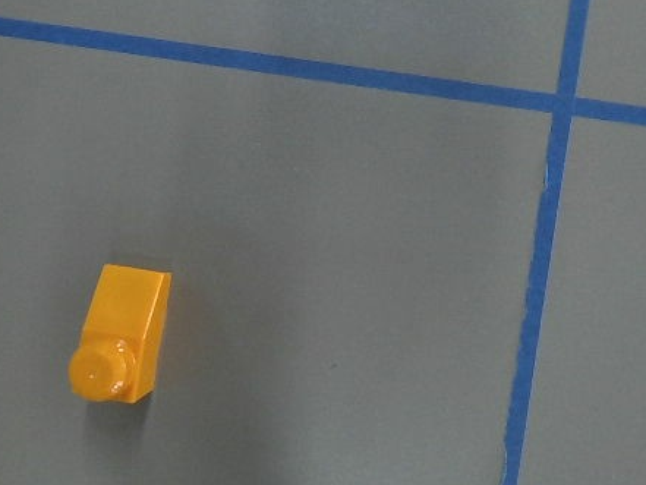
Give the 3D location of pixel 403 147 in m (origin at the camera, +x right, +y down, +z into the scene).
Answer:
(0.042, -0.050, 0.362)

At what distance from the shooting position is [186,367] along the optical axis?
0.355 m

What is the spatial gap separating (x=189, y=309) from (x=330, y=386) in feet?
0.278

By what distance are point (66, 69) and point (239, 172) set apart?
0.109 metres

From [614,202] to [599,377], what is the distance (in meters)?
0.091

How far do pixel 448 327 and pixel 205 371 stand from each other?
0.130 m

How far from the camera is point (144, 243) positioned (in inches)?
14.07

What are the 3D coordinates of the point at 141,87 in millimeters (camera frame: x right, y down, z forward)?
(-98, -84, 360)

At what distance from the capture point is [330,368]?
0.357 m

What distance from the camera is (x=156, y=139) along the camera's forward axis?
36.0 centimetres

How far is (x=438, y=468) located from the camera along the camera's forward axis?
35.6cm

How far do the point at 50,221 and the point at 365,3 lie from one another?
205 millimetres

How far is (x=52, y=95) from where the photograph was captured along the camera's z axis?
35.9cm

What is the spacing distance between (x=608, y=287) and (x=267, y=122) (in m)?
0.199

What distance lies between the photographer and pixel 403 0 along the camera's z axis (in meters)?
0.366

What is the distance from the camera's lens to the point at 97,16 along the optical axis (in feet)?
1.186

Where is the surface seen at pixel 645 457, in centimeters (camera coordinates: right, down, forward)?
(16.7, 11.2, 35.9)

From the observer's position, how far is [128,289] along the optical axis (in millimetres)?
331
